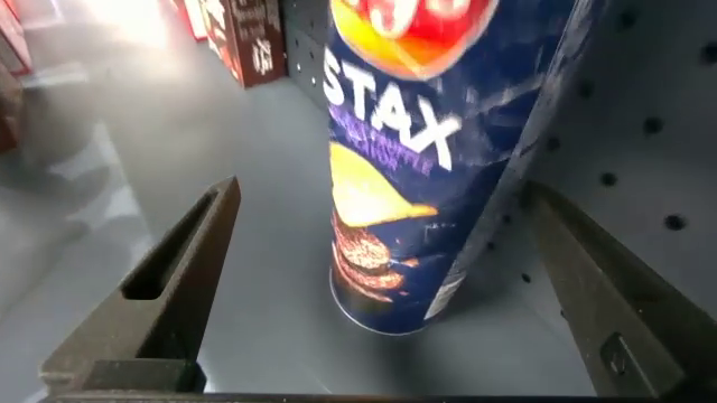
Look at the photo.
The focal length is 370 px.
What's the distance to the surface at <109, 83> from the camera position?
Approximately 32.7 cm
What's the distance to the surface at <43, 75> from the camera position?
Approximately 33.2 cm
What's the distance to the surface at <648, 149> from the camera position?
Approximately 12.6 cm
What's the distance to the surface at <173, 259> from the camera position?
Approximately 8.9 cm
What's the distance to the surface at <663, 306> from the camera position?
Approximately 7.4 cm
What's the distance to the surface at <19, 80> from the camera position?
Approximately 32.6 cm
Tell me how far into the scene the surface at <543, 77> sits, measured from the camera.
Approximately 8.2 cm
